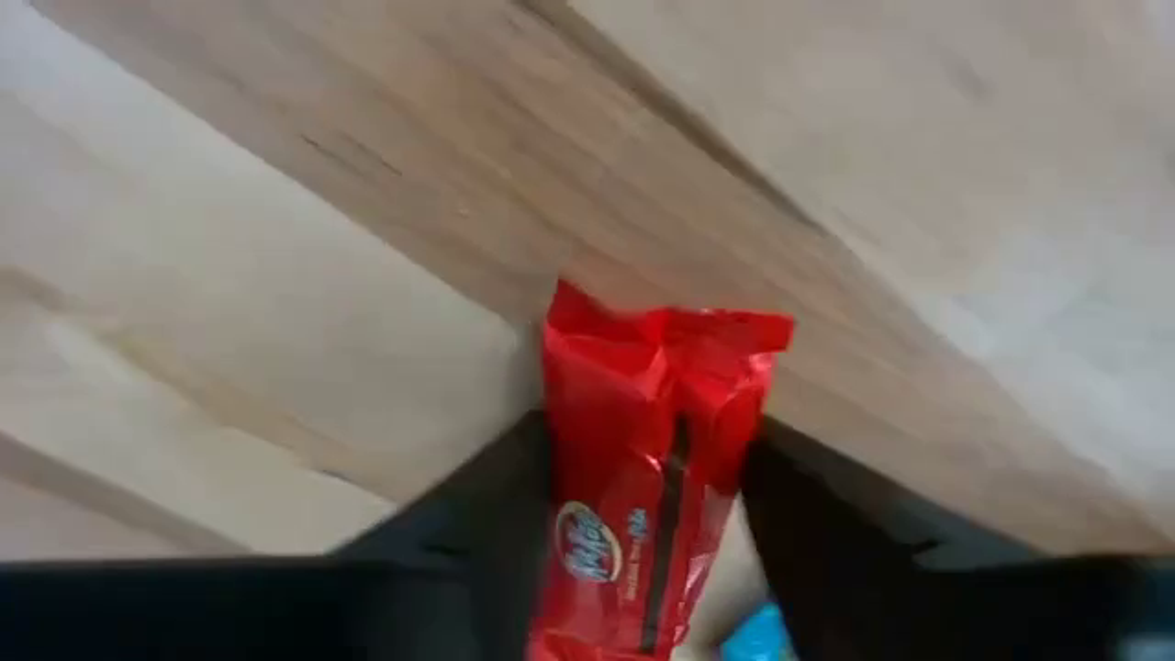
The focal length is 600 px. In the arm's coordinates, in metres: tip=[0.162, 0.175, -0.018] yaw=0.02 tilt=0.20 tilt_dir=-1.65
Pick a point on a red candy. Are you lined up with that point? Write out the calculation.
Red candy: pixel (656, 458)
Going straight down, the gripper lands at: (656, 431)
Error right in the picture ≈ -0.002 m
Error up in the picture ≈ 0.013 m, ignoring height (the point only appears below the landing spot because of the viewpoint)
Picture right, in the arm's axes = (cos(yaw), sin(yaw)) = (cos(0.02), sin(0.02)) = (1.000, 0.020)
Picture up, in the arm's axes = (-sin(yaw), cos(yaw)) = (-0.020, 1.000)
Move = error right · picture right + error up · picture up = -0.002 · (1.000, 0.020) + 0.013 · (-0.020, 1.000) = (-0.002, 0.013) m
Goal = tip + move = (0.162, 0.175) + (-0.002, 0.013) = (0.160, 0.188) m
Distance to move = √((-0.002)² + 0.013²) = 0.013 m
Lined up (within 0.02 m)? 0.013 < 0.02, so yes
